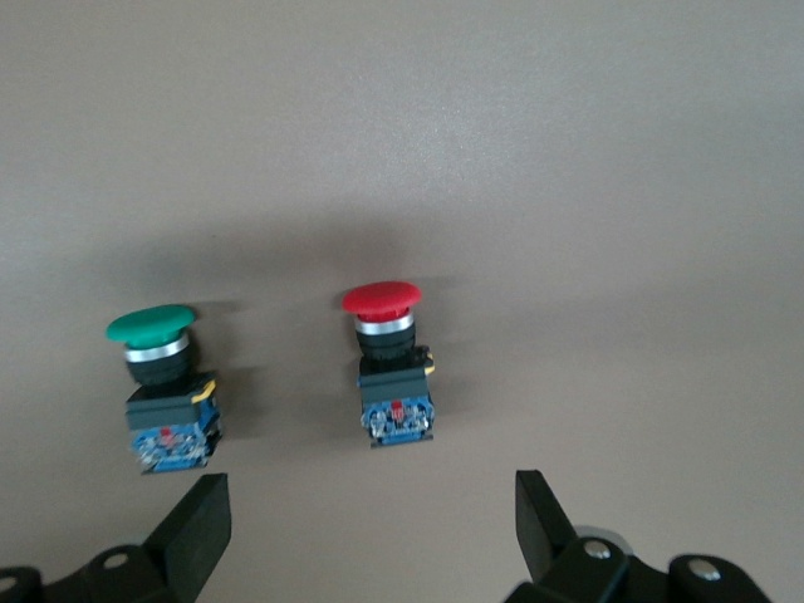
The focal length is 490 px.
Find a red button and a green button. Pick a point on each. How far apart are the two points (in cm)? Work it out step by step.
Red button: pixel (378, 302), depth ≈ 22.8 cm
Green button: pixel (155, 327), depth ≈ 22.7 cm
Difference across the image ≈ 10.6 cm
Depth difference = 22.8 − 22.7 = 0.1 cm
Distance = √(difference across the image² + depth difference²) = √(10.6² + 0.1²) = 10.6 cm
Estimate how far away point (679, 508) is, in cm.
29.8
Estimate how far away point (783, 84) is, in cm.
24.3
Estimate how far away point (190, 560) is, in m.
0.121
